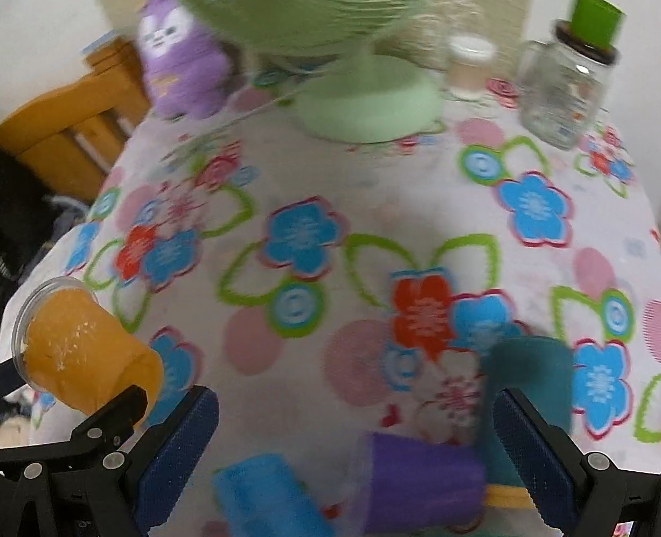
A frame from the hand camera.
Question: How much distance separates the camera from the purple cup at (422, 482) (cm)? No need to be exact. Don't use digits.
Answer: Fourteen centimetres

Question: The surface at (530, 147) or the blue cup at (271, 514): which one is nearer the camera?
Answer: The blue cup at (271, 514)

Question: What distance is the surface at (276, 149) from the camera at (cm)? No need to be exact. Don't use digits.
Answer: Thirty-five centimetres

